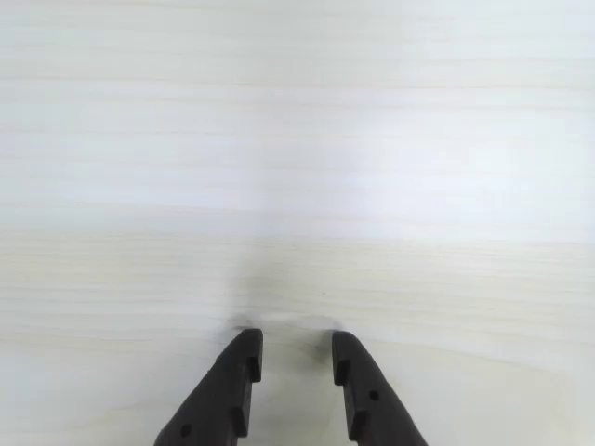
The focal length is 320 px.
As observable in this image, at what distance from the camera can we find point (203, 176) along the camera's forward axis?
0.130 meters

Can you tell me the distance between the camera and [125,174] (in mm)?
132

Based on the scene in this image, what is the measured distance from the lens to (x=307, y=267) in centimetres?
12.9

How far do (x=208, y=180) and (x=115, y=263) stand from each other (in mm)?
51

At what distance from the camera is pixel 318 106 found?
127 mm

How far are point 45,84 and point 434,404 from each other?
20.4 centimetres

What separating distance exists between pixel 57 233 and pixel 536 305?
19.3 cm

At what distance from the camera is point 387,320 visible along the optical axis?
0.419ft

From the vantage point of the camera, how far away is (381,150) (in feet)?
0.414

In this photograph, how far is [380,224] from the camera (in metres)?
0.127

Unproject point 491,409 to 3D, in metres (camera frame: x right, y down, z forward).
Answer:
(0.086, 0.065, 0.126)

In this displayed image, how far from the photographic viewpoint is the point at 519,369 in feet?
0.411

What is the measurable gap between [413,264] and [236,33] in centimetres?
11.4

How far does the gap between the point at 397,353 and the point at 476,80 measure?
10.9 cm

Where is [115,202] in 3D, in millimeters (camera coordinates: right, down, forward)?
(-64, -17, 133)

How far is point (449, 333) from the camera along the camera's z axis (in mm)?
126

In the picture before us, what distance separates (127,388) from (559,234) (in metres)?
0.181

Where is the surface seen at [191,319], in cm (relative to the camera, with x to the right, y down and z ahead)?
(-3.3, 3.1, 13.2)
